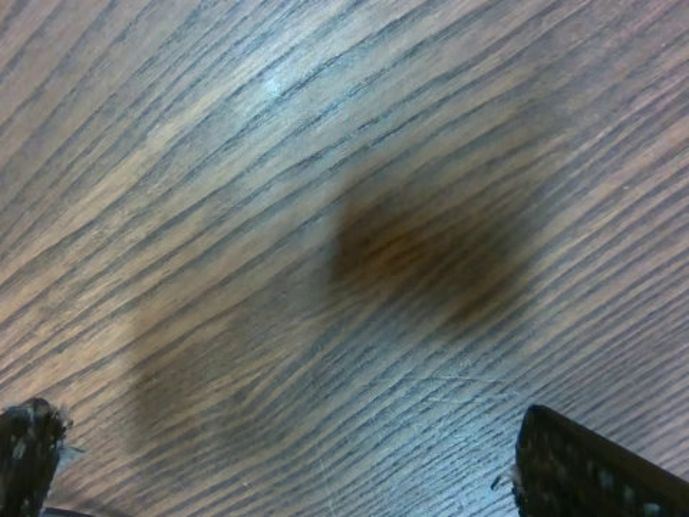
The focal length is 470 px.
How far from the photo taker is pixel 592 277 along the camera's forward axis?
0.129 m

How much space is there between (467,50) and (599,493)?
99 mm

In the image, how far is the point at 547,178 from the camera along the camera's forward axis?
0.411 feet

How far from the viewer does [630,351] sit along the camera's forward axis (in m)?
0.133

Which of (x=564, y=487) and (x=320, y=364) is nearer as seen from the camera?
(x=564, y=487)

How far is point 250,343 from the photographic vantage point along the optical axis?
5.30 inches

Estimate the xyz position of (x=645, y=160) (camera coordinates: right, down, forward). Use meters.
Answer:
(0.075, -0.025, 0.124)

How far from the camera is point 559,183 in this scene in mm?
125

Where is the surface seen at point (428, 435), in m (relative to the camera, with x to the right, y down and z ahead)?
(0.024, 0.051, 0.138)

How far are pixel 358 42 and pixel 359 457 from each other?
0.117 m

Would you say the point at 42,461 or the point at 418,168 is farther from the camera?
the point at 418,168

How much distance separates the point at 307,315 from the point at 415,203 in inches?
1.69

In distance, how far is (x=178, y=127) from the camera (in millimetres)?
125

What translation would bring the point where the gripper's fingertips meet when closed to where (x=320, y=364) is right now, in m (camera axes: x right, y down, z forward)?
(0.003, -0.004, 0.041)

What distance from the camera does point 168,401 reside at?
13.8 centimetres

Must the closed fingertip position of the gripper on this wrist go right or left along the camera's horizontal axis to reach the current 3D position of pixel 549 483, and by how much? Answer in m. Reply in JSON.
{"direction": "right", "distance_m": 0.048}

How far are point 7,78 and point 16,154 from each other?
0.071ft

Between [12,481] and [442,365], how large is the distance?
10.4 centimetres

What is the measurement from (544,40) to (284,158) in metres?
0.071

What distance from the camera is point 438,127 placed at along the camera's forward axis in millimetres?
124

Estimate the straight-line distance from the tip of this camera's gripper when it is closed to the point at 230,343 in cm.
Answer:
4.8

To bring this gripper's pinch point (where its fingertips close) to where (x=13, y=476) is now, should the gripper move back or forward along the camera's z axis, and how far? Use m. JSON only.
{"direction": "back", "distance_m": 0.022}

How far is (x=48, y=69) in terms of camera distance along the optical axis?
122mm

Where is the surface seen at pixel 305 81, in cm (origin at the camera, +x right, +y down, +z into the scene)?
(-1.1, -4.7, 12.2)

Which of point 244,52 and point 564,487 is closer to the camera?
point 564,487
